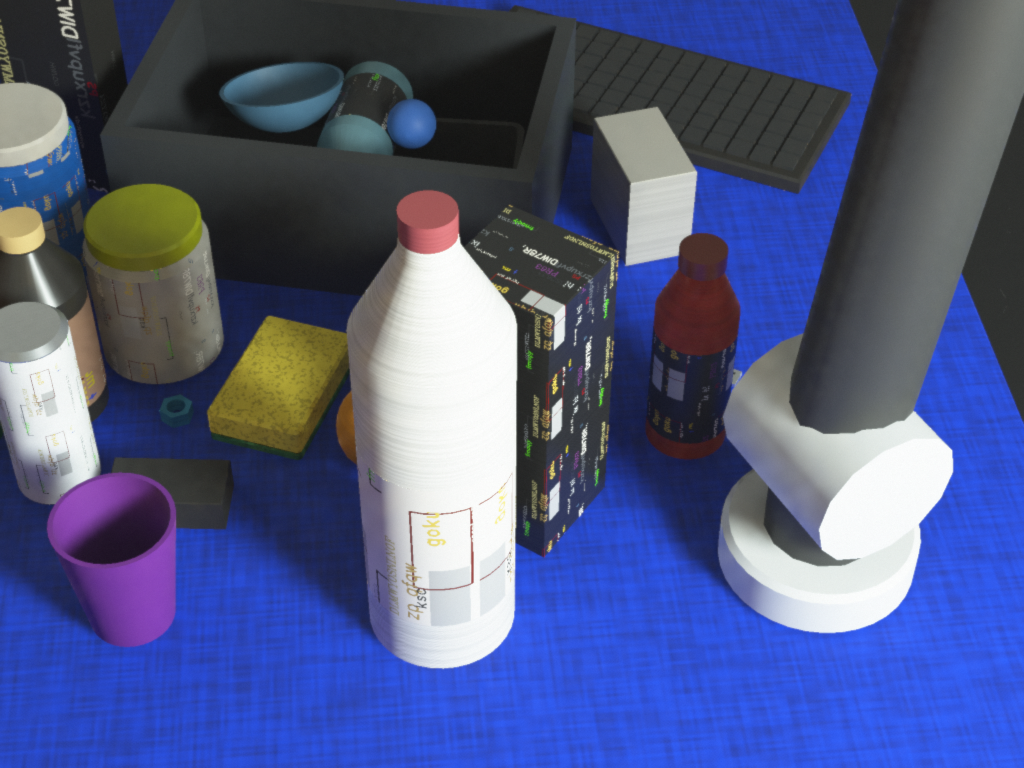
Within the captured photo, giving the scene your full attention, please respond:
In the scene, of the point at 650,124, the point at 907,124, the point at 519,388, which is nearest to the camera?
the point at 907,124

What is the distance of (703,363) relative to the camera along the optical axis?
1132mm

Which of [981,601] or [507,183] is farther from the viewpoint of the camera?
[507,183]

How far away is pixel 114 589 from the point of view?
3.384 feet

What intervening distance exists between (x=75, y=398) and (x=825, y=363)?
456 millimetres

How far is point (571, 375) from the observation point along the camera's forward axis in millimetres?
1049

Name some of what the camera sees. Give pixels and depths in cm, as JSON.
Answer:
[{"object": "nut", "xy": [178, 416], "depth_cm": 120.5}, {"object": "ball", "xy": [411, 123], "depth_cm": 128.2}]

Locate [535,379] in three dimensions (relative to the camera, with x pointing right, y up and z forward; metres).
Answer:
(0.013, 0.003, 1.029)

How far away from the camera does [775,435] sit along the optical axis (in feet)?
3.394

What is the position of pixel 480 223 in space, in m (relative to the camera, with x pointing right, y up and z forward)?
(-0.022, 0.110, 1.240)

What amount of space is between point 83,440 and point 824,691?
48.0 cm

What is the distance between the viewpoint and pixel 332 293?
51.50 inches

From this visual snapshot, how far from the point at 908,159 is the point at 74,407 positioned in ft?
1.738

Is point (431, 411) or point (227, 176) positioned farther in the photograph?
point (227, 176)

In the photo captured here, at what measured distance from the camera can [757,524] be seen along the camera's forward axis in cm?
110.6

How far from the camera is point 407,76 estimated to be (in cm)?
139.6

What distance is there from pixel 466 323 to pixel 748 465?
13.59 inches

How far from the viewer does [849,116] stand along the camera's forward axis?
1.464 metres
